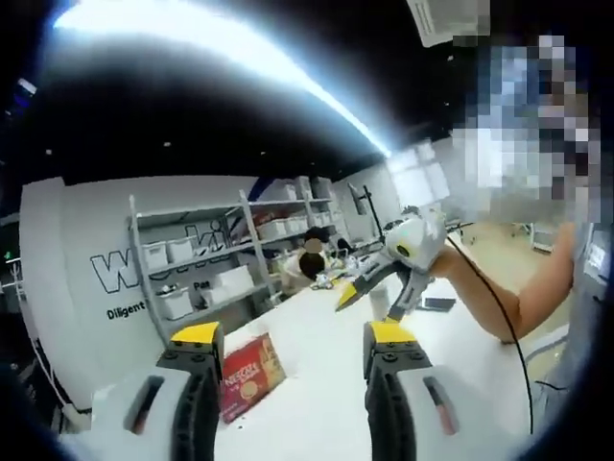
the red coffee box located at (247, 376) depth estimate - 40 centimeters
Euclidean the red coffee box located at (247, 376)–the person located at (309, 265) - 137 centimeters
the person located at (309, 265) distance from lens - 176 centimeters
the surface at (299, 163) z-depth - 406 centimeters
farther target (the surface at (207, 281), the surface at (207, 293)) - the surface at (207, 281)
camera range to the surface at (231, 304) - 263 centimeters
